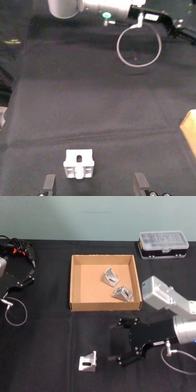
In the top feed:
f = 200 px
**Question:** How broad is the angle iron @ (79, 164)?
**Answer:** About 3.5 centimetres.

